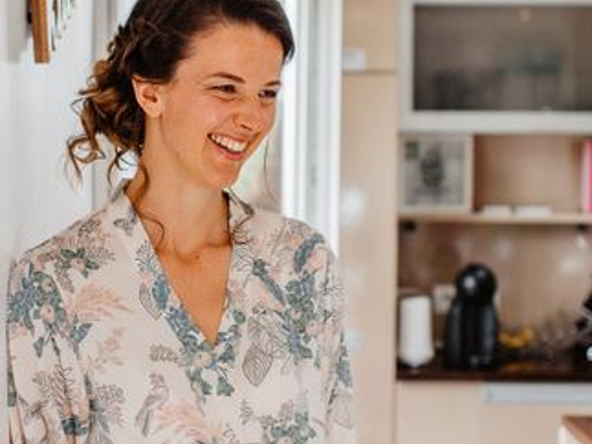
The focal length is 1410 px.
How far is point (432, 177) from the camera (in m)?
4.703
